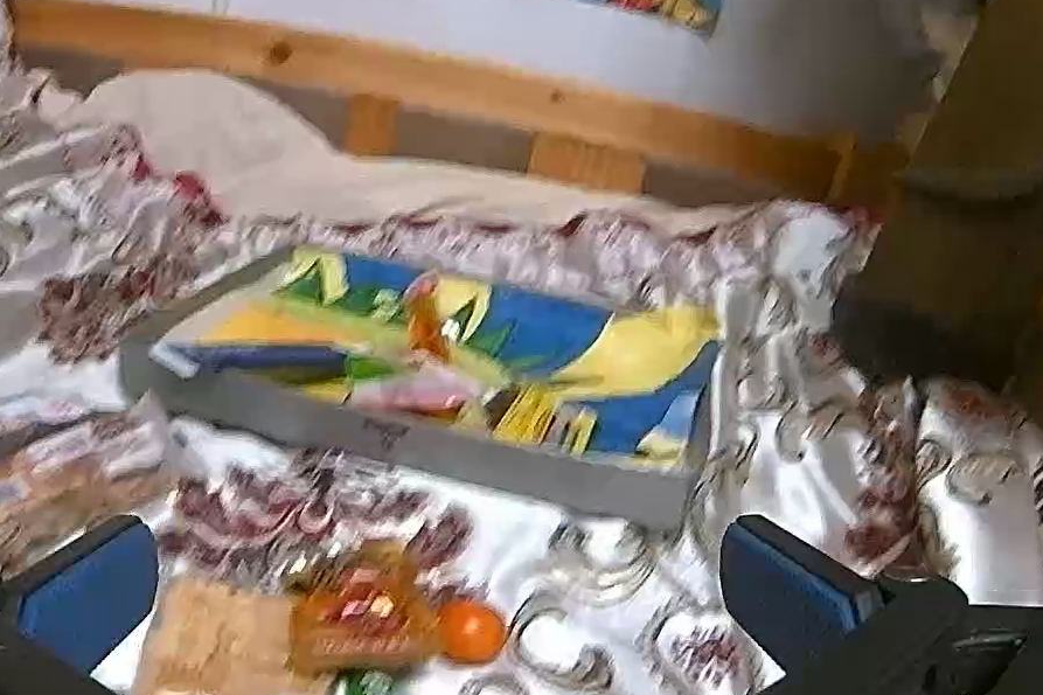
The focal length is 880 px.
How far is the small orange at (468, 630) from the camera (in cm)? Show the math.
Real span: about 3.1 cm
Edges: (435, 627), (507, 635)
Apparent span = sqrt((507 - 435)^2 + (635 - 627)^2) = 72 px
Distance = focal length * real span / apparent span = 880 * 3.1 / 72 = 37.9 cm
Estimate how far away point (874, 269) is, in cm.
51.9
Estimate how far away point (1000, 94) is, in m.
0.453
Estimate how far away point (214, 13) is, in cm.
90.6
